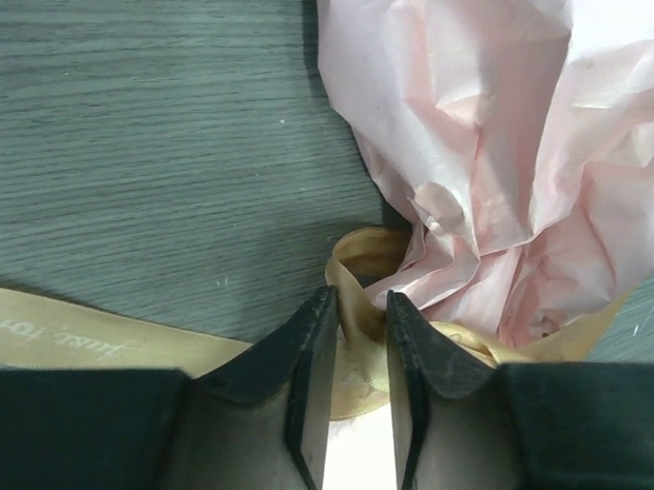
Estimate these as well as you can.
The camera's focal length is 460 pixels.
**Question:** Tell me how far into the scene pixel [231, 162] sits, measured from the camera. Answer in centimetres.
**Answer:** 16.3 cm

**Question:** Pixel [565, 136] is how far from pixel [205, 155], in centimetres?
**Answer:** 11.6 cm

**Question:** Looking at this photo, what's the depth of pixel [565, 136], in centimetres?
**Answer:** 12.9 cm

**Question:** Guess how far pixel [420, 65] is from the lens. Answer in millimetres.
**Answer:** 138 mm

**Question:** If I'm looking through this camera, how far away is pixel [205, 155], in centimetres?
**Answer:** 15.9 cm

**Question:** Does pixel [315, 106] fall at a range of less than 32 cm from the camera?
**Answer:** yes

